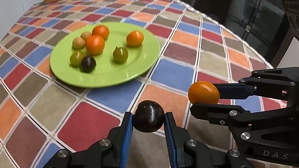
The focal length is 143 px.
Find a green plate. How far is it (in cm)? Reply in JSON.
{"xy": [145, 61], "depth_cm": 24.6}
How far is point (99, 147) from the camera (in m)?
0.08
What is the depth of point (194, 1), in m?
0.60
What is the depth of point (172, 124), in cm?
10.5
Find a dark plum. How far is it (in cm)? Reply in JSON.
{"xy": [148, 119], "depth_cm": 11.4}
